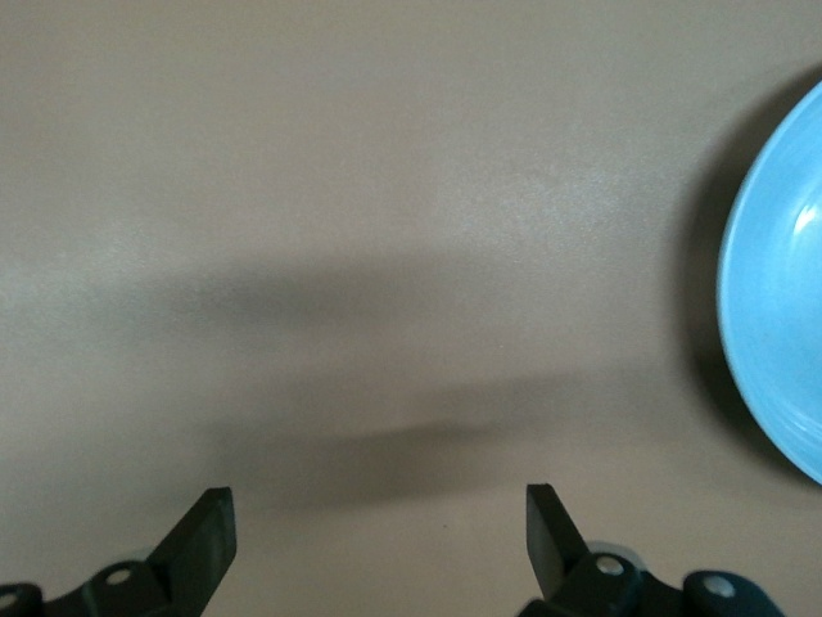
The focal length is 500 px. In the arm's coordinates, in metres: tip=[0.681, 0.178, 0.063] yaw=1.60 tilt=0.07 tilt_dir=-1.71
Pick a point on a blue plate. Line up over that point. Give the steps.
Blue plate: pixel (772, 244)
Going straight down, the gripper lands at: (399, 425)
Offset right in the picture: about 0.157 m
Offset up in the picture: about 0.079 m
Picture right, in the arm's axes = (cos(yaw), sin(yaw)) = (cos(1.60), sin(1.60)) = (-0.029, 1.000)
Picture up, in the arm's axes = (-sin(yaw), cos(yaw)) = (-1.000, -0.029)
Move = offset right * picture right + offset up * picture up = 0.157 * (-0.029, 1.000) + 0.079 * (-1.000, -0.029) = (-0.084, 0.155) m
Target = tip + move = (0.681, 0.178) + (-0.084, 0.155) = (0.597, 0.333) m
Distance to move = sqrt((-0.084)^2 + 0.155^2) = 0.176 m
Lined up before moving (within 0.02 m)? 0.176 >= 0.02, so no
